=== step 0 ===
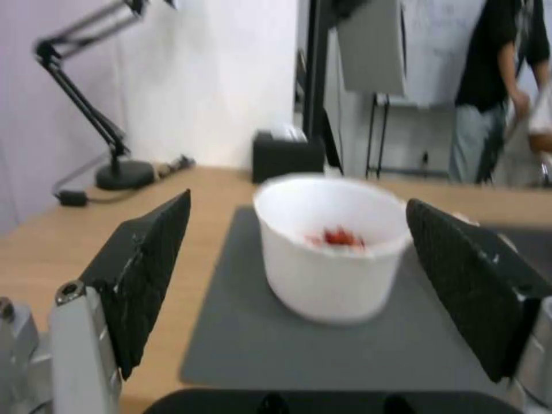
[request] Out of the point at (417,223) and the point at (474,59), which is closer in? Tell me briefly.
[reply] Pretty sure it's the point at (417,223).
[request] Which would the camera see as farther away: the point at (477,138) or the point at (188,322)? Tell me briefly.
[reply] The point at (477,138) is the farther one.
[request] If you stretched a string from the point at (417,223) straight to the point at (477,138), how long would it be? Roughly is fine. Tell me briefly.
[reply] About 99 inches apart.
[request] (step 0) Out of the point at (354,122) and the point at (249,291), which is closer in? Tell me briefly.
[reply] Closer: the point at (249,291)
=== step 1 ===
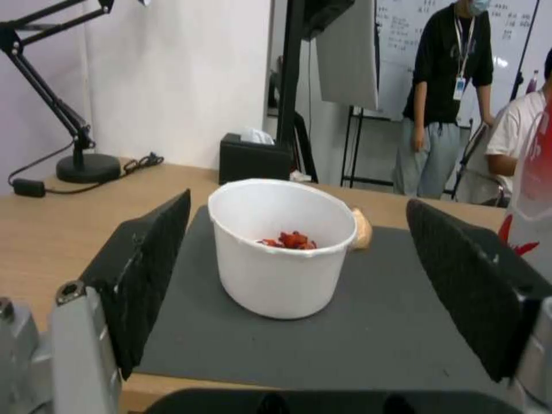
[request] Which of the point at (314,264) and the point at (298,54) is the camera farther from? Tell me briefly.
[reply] The point at (298,54), it's more distant.
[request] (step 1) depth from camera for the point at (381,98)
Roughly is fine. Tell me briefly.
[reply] 109 inches from the camera.
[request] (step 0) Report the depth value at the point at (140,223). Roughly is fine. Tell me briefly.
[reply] 4 inches or so.
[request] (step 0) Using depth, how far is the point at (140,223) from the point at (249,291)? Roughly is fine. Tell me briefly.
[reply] ~13 inches
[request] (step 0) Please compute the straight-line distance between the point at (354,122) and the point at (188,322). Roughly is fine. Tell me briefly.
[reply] That's roughly 111 inches.
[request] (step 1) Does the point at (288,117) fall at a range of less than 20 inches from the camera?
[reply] no
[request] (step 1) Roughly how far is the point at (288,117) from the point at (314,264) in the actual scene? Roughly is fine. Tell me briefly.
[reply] That's roughly 28 inches.
